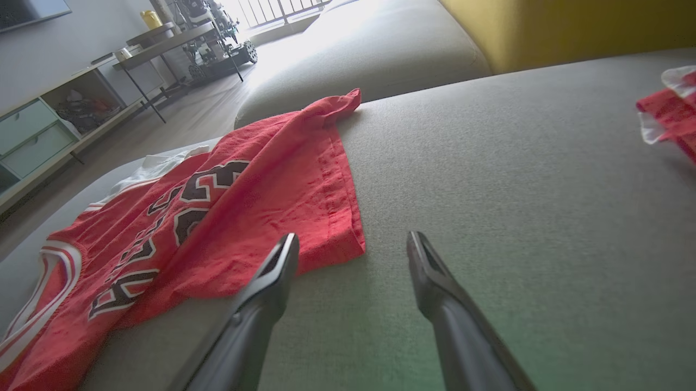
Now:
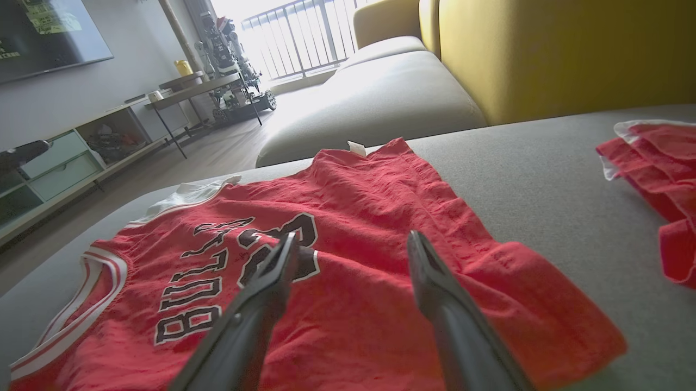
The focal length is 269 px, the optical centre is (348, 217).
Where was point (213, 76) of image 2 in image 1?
[185, 27]
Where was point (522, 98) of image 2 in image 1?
[534, 40]
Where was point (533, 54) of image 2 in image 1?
out of view
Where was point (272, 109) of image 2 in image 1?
[253, 63]
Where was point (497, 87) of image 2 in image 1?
[505, 27]
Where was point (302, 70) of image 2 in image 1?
[283, 16]
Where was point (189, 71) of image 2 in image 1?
[158, 23]
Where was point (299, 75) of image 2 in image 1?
[281, 22]
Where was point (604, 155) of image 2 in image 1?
[647, 111]
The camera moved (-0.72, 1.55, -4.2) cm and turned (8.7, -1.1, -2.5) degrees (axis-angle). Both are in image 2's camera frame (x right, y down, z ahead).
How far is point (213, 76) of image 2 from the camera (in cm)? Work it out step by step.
Same point in image 1: (185, 27)
Lens distortion: small
Corrected for the turn = (185, 27) rotated by (-8.7, 1.1, 2.5) degrees = (213, 78)
Parallax in y = 78 - 76 = 2 px, too small to triangulate
Estimated depth ≈ 272.1 cm
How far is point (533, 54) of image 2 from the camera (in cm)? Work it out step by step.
Same point in image 1: out of view, so can't triangulate
Estimated depth ≈ 43.7 cm
